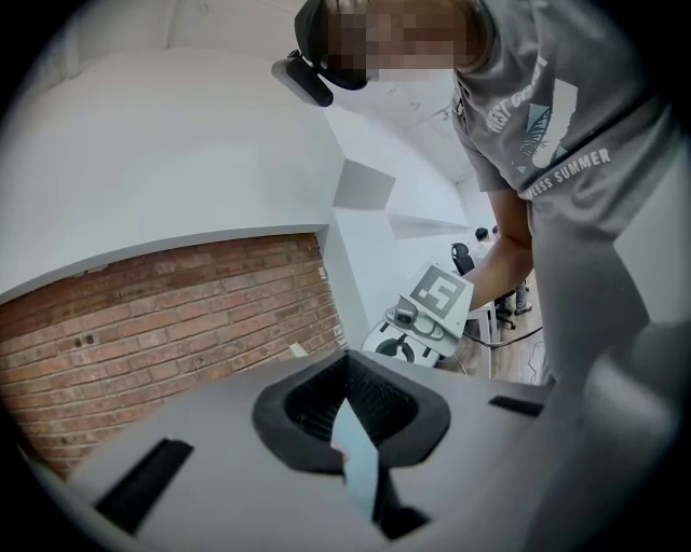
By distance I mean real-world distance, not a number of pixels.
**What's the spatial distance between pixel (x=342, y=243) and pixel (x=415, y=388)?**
24.5 in

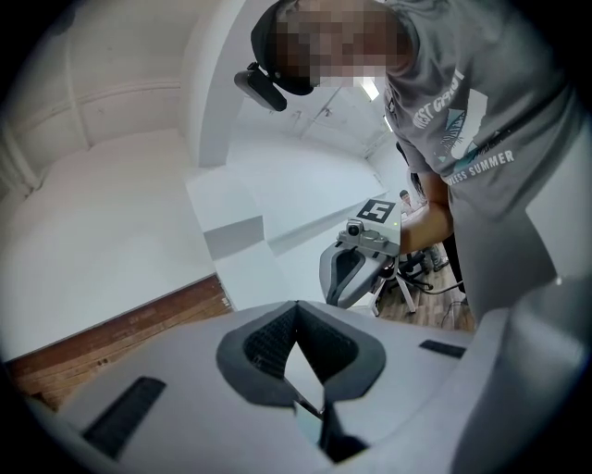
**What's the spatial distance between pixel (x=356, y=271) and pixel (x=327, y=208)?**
61.7 in

